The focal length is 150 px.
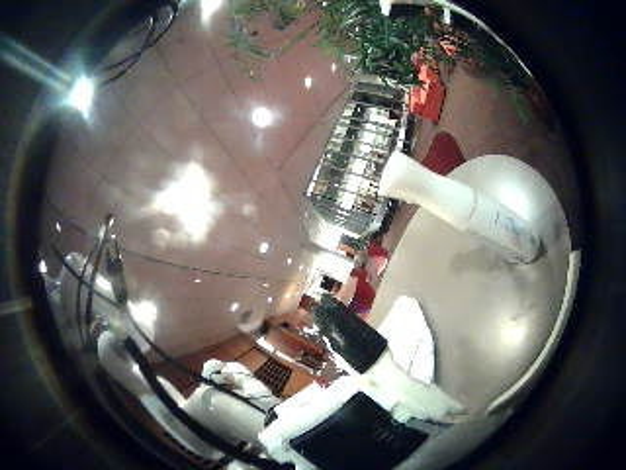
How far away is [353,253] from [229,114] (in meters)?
5.50

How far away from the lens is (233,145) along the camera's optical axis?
1950 mm

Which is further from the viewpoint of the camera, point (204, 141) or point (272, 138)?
point (272, 138)

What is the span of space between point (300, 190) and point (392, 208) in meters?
2.87

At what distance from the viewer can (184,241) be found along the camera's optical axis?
1.75 meters

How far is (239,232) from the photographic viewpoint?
275.4 centimetres

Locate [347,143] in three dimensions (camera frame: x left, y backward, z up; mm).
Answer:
(-1349, -5274, 3411)

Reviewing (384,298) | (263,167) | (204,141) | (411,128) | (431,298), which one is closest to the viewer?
(431,298)

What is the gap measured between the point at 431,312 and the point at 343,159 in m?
5.88

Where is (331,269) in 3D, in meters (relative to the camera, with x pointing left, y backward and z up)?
(-0.774, -6.007, -1.552)

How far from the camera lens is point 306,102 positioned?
294.5cm

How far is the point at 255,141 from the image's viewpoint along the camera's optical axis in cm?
228.1

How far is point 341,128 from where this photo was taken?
508.0cm

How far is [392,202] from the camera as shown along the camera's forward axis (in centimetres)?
424.8

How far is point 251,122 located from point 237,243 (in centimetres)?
223.9

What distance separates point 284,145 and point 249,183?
3.977 ft

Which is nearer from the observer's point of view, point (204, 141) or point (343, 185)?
point (204, 141)

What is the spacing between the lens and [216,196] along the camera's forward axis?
6.671 ft

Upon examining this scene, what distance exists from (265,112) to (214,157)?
126.4 centimetres

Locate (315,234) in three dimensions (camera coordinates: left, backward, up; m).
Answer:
(-0.141, -6.375, -0.116)

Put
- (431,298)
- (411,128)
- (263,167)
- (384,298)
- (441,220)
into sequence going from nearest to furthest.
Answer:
(431,298) < (441,220) < (384,298) < (263,167) < (411,128)

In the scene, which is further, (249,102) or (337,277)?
(337,277)

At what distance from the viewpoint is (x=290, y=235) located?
15.405 ft
